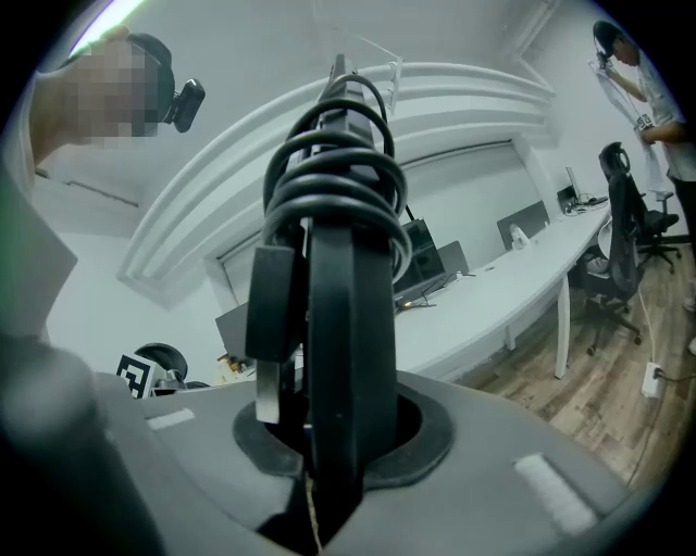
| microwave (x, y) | not visible |
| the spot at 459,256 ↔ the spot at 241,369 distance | 177.4 centimeters |
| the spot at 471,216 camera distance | 123.0 centimeters |
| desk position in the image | 489,310 |
